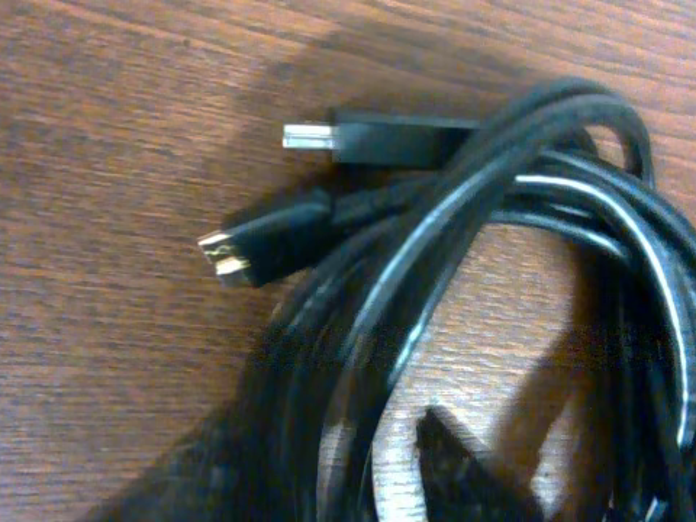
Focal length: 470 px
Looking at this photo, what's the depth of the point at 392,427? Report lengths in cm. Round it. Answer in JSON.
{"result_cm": 11}

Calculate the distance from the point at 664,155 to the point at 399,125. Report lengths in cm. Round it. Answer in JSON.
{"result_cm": 10}

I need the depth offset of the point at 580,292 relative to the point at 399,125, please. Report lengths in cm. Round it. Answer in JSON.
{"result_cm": 3}

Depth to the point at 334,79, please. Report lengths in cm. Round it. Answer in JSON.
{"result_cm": 12}

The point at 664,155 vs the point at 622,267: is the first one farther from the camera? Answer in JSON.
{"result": true}

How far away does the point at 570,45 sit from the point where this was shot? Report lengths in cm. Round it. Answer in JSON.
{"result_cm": 14}

